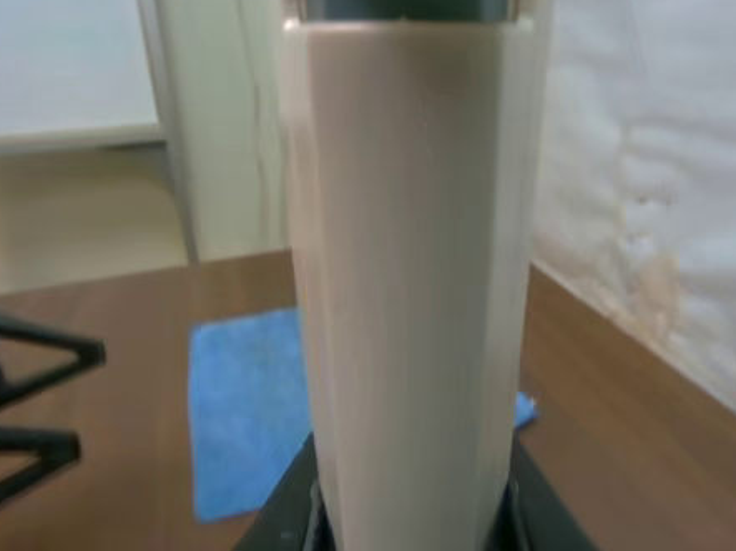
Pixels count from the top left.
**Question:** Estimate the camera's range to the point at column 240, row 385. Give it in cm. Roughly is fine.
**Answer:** 58 cm

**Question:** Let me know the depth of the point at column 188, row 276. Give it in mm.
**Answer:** 823 mm

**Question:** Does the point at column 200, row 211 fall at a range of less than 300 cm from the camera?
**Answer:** yes

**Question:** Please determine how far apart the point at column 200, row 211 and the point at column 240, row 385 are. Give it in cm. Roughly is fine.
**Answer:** 91 cm

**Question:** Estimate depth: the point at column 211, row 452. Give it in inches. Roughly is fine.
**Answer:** 19 in

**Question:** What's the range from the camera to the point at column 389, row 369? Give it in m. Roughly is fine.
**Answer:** 0.06 m

